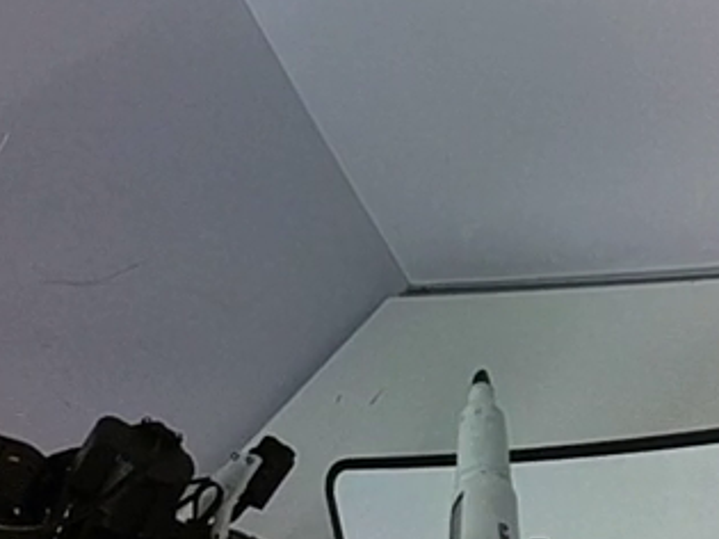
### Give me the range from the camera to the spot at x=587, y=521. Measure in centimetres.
32.1

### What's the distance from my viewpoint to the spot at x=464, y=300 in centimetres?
95.7

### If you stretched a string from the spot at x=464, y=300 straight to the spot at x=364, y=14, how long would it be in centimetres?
36.2

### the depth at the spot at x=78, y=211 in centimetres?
86.4

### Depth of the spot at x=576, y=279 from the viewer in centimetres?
88.7

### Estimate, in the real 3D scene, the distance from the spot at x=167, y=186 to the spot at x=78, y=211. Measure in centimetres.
11.9

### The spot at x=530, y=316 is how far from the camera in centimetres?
84.2

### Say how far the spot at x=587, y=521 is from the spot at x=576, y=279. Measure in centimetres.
59.5

